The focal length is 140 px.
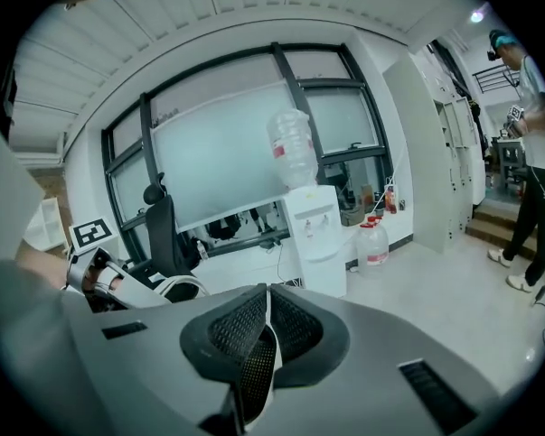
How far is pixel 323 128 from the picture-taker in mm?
1230

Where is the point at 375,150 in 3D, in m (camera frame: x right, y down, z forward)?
(1.169, -0.762, 1.246)

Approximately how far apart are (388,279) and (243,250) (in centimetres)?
136.1

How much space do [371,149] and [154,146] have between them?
245.7 cm

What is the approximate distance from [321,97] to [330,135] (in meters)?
0.460

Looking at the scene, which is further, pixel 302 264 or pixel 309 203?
pixel 302 264

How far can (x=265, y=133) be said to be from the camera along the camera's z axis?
1232mm

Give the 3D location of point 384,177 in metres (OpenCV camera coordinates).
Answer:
(1.382, -0.496, 1.381)

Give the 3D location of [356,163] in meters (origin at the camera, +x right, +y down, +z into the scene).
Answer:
(1.008, -0.646, 1.432)

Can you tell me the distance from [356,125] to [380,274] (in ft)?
5.057

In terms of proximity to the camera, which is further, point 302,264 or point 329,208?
point 302,264

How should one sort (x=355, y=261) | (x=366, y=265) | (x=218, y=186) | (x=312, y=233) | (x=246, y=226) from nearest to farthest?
(x=312, y=233) → (x=366, y=265) → (x=355, y=261) → (x=218, y=186) → (x=246, y=226)

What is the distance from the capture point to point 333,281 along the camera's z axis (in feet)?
2.826

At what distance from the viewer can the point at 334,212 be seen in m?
0.758

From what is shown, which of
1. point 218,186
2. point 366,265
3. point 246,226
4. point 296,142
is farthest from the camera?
point 246,226

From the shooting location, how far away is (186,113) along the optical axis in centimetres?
111.1

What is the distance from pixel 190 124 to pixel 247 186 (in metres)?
0.942

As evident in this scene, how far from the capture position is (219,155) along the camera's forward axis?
125.0 centimetres

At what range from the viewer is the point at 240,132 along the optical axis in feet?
3.977

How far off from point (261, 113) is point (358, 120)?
1.093 meters

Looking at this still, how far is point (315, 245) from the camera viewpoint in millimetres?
811

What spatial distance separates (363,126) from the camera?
48.56 inches

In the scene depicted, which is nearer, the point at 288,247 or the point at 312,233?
the point at 312,233
